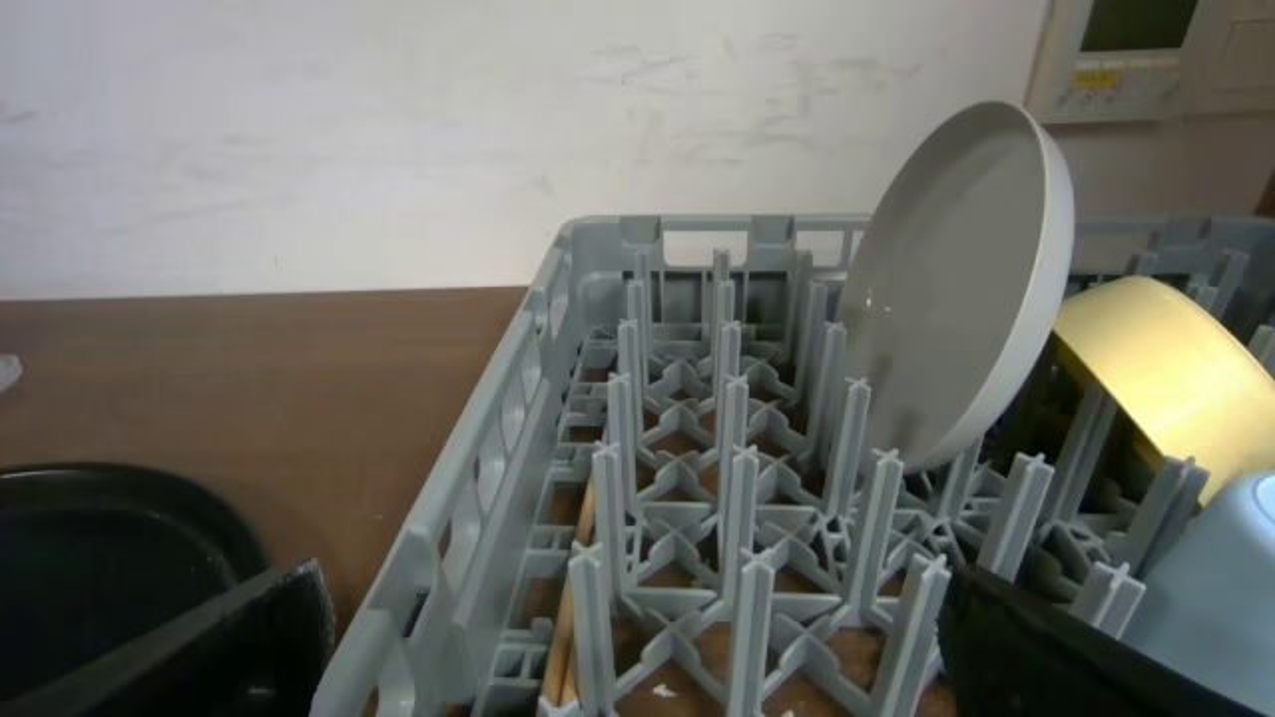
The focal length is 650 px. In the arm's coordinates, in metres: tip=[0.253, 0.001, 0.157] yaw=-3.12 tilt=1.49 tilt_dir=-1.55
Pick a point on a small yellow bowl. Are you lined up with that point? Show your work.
Small yellow bowl: at (1144, 341)
Where the gripper would land if lowered straight down: below the image
Error right in the image: about 0.214 m
Error up in the image: about 0.174 m
Image right, in the arm's axes = (cos(yaw), sin(yaw)) = (cos(-3.12), sin(-3.12)) = (-1.000, -0.022)
Image up, in the arm's axes = (-sin(yaw), cos(yaw)) = (0.022, -1.000)
Move = error right * image right + error up * image up = 0.214 * (-1.000, -0.022) + 0.174 * (0.022, -1.000) = (-0.210, -0.179) m
Target = tip + move = (0.253, 0.001) + (-0.210, -0.179) = (0.043, -0.178) m
Distance to move = sqrt((-0.210)^2 + (-0.179)^2) = 0.276 m
Lined up (within 0.02 m)? 0.276 >= 0.02, so no
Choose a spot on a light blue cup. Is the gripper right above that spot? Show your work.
Light blue cup: at (1202, 626)
Where the gripper would land if lowered straight down: below the image
Error right in the image: about 0.177 m
Error up in the image: about 0.071 m
Image right, in the arm's axes = (cos(yaw), sin(yaw)) = (cos(-3.12), sin(-3.12)) = (-1.000, -0.022)
Image up, in the arm's axes = (-sin(yaw), cos(yaw)) = (0.022, -1.000)
Move = error right * image right + error up * image up = 0.177 * (-1.000, -0.022) + 0.071 * (0.022, -1.000) = (-0.175, -0.075) m
Target = tip + move = (0.253, 0.001) + (-0.175, -0.075) = (0.078, -0.074) m
Distance to move = sqrt((-0.175)^2 + (-0.075)^2) = 0.190 m
Lined up (within 0.02 m)? 0.190 >= 0.02, so no
